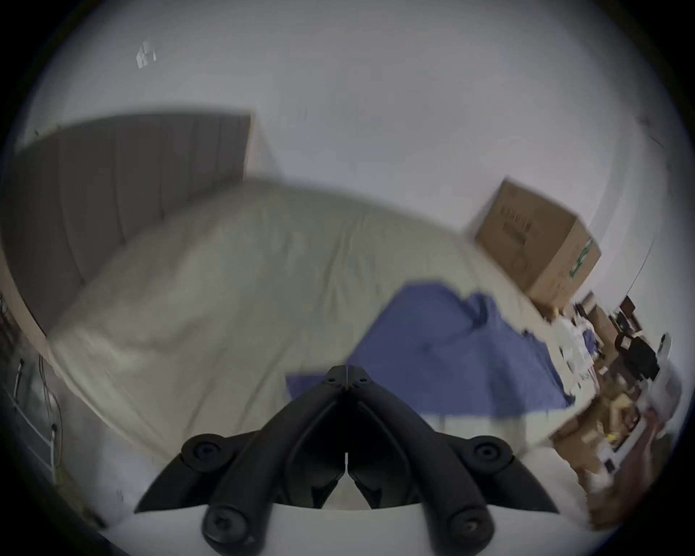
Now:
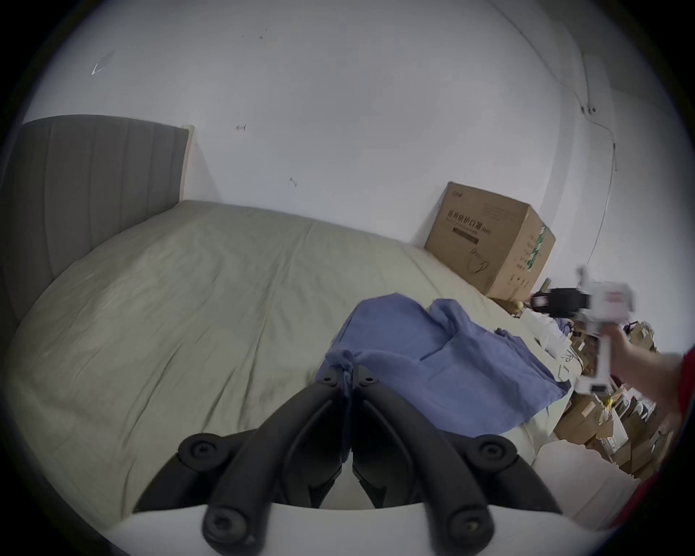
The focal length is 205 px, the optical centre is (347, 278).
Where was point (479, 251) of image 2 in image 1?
[524, 251]
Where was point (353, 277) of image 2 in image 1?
[403, 262]
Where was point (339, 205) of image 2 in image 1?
[396, 189]
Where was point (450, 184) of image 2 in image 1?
[505, 180]
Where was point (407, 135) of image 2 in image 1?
[465, 126]
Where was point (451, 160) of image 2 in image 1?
[508, 154]
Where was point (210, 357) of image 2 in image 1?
[283, 317]
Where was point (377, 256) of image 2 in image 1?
[427, 243]
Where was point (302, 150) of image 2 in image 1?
[362, 134]
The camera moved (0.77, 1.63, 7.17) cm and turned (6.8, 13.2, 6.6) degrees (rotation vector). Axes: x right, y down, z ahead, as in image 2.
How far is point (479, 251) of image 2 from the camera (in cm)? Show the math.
In image 1: (524, 251)
Lens distortion: too large to triangulate
Depth by eye ≈ 92.6 cm
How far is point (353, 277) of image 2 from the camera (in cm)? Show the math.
In image 1: (403, 262)
Lens distortion: small
With the camera's turn undone = (403, 262) rotated by (-6.8, -13.2, -6.6) degrees = (354, 283)
Shift in y = 283 − 277 = 6 px, too small to triangulate
Depth by eye ≈ 55.3 cm
